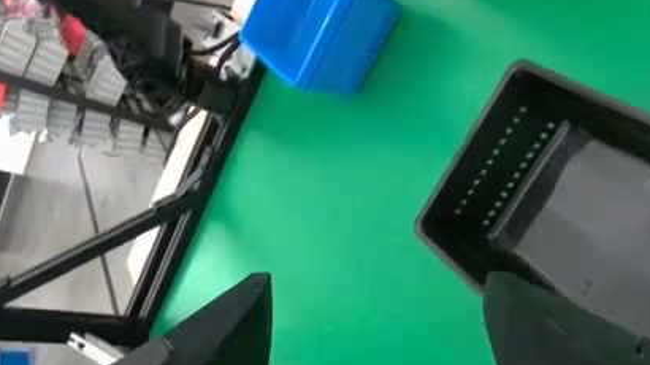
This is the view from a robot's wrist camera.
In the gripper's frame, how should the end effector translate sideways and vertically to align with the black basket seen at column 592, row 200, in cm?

The in-plane displacement from the gripper axis to the black basket seen at column 592, row 200 amounts to 13.7 centimetres to the right and 4.3 centimetres down.

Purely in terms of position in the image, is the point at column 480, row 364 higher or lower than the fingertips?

In the image, the point at column 480, row 364 appears lower than the fingertips.

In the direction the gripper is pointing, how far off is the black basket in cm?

Around 17.4 centimetres forward.

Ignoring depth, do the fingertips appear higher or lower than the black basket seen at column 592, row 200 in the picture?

In the picture, the fingertips appear lower than the black basket seen at column 592, row 200.

